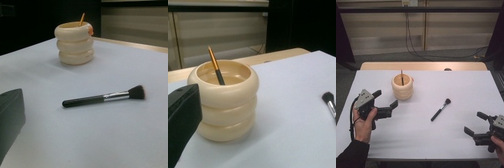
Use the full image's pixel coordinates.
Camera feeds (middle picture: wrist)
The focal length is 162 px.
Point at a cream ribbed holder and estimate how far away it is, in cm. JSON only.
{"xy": [224, 99], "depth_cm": 20.2}
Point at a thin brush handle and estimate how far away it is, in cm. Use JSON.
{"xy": [215, 66], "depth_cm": 25.4}
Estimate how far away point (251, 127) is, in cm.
27.9
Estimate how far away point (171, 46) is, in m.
1.34
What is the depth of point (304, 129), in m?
0.29
